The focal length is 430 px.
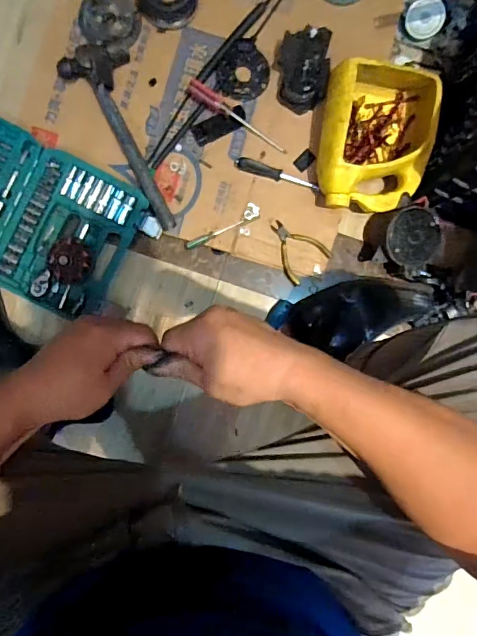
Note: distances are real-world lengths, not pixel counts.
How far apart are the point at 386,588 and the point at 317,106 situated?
720 mm

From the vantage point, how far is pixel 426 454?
11.86 inches

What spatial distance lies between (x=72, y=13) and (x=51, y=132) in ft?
0.688

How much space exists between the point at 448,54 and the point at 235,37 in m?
0.400

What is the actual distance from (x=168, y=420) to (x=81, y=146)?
511 mm

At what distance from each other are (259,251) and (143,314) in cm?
23.7

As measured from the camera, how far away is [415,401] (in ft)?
1.027

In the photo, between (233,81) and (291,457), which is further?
(233,81)

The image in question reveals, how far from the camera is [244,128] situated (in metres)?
0.773

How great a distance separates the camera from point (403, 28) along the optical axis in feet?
2.609

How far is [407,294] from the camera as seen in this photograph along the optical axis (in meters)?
0.723

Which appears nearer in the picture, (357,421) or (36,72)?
(357,421)

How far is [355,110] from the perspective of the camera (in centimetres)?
76.2

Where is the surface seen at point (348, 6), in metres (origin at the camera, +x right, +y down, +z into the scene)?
(0.204, -0.575, 0.800)

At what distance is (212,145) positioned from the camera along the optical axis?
77.4cm

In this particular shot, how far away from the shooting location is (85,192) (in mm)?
742

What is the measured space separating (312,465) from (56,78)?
2.546 ft

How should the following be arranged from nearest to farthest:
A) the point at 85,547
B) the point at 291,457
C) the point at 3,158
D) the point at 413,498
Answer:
the point at 413,498, the point at 85,547, the point at 291,457, the point at 3,158

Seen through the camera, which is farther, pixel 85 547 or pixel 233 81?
pixel 233 81

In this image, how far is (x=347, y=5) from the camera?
797 millimetres

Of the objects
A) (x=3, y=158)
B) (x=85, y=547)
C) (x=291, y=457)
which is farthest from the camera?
(x=3, y=158)

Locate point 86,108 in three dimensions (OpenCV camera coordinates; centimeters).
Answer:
(-27.3, -37.5, 77.5)

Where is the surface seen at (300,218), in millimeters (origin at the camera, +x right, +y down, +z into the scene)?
(111, -179, 781)
